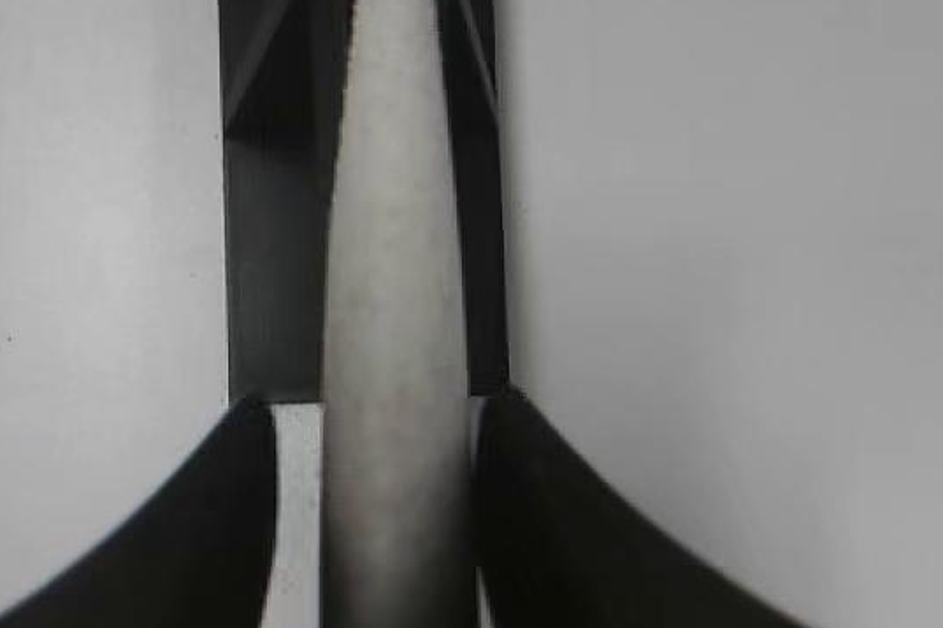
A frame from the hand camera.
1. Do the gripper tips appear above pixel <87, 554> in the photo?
yes
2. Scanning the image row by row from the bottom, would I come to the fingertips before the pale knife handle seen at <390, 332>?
yes
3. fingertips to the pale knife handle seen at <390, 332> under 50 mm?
yes
